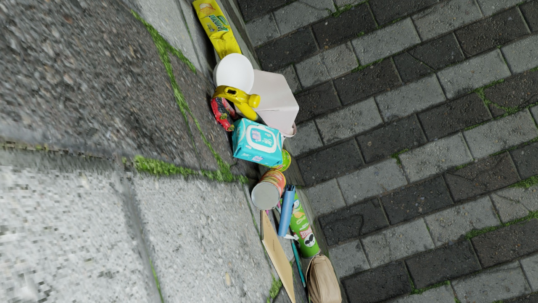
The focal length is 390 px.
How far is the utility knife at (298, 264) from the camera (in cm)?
121.0
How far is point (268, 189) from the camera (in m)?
0.964
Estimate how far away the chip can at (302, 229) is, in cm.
133.7
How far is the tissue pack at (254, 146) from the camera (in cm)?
91.9
